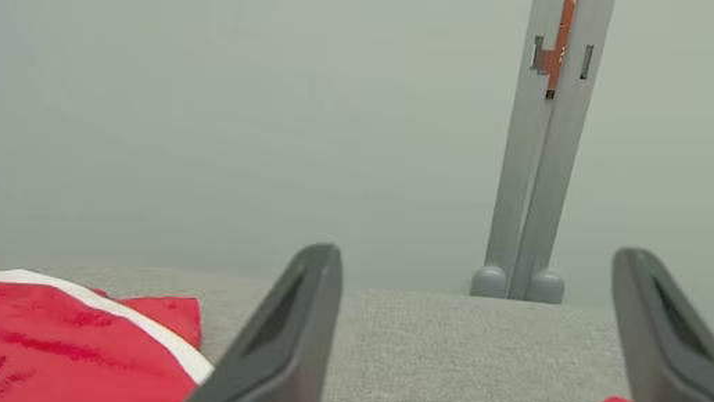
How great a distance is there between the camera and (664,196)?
2.352 ft

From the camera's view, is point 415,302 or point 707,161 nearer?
point 415,302

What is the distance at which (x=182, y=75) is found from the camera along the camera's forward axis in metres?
0.695

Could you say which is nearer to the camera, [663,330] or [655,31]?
[663,330]

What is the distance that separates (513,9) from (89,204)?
48.1 cm

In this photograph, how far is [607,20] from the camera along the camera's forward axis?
650mm

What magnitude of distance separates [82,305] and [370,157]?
435mm

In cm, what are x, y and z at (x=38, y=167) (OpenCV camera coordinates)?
(-32.2, -3.4, 73.9)

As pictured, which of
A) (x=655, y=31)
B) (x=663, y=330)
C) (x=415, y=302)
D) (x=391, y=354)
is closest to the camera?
(x=663, y=330)

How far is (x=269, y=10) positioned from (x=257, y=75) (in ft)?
0.211

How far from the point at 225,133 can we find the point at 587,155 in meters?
0.378

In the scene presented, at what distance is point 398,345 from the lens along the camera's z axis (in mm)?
378

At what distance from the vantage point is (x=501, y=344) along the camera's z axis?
38.8cm

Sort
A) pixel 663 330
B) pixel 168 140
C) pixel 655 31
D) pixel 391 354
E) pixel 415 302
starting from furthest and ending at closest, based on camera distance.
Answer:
pixel 168 140 > pixel 655 31 > pixel 415 302 > pixel 391 354 > pixel 663 330

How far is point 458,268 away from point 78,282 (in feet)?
1.418

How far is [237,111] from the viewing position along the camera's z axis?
70.6 cm

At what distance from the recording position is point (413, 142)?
27.91 inches

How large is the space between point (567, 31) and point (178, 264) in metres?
0.481

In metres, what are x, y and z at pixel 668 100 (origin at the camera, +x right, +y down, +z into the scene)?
(0.325, -0.106, 0.676)

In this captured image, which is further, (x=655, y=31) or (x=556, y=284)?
(x=556, y=284)

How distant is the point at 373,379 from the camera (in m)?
0.344

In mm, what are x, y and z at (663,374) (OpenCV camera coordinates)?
(37, 21, 76)

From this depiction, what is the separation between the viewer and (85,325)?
0.304m
